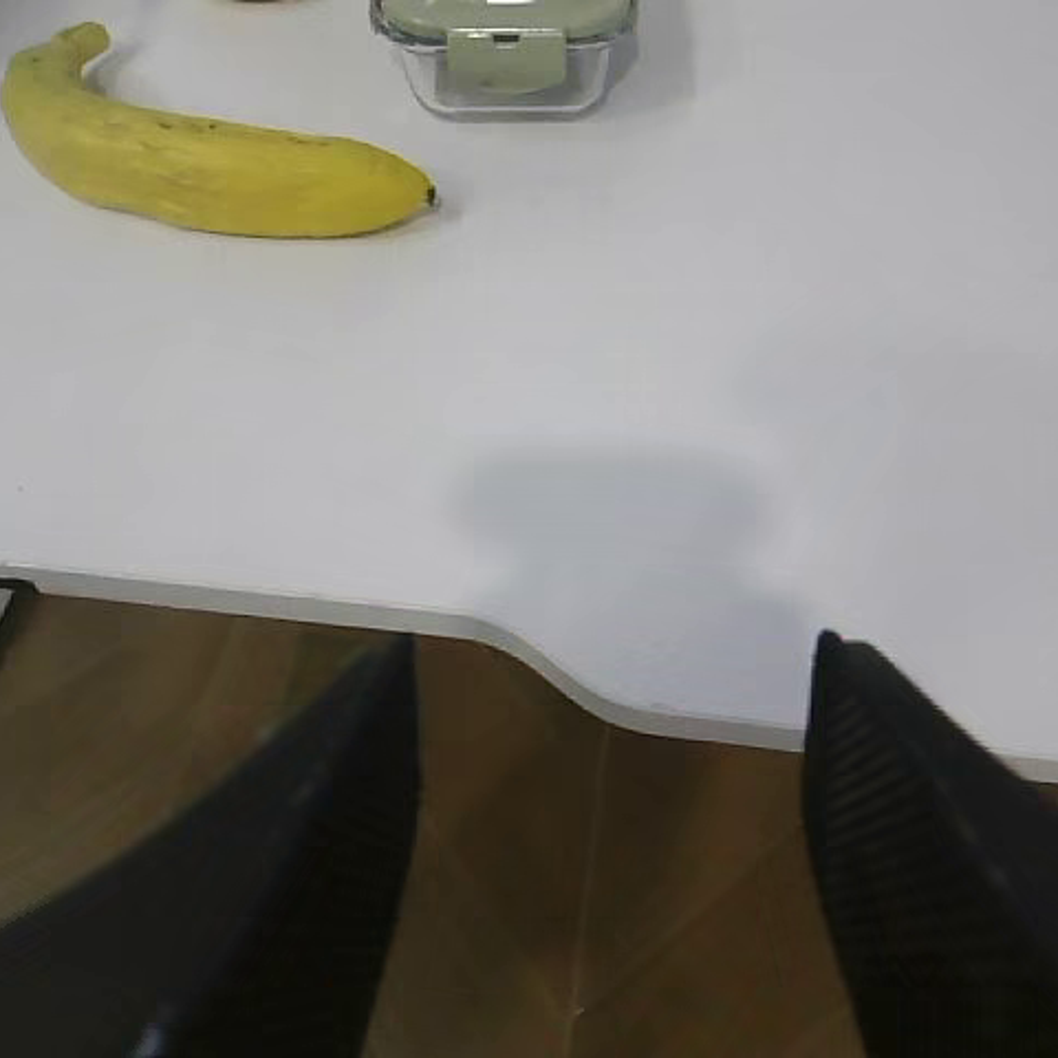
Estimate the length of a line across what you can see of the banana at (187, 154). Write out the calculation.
True size ≈ 15.6 cm
Edges: (7, 75), (362, 232)
Size in the image = √((362 − 7)² + (232 − 75)²) = 388 px
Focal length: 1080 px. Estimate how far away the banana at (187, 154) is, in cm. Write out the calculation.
Distance from the camera = focal length × true size / size in the image = 1080 × 15.6 / 388 = 43.4 cm
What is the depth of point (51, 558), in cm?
34.9
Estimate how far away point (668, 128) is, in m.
0.474
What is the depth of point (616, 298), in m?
0.417
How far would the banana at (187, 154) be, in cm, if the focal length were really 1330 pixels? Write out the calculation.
Distance from the camera = focal length × true size / size in the image = 1330 × 15.6 / 388 = 53.5 cm
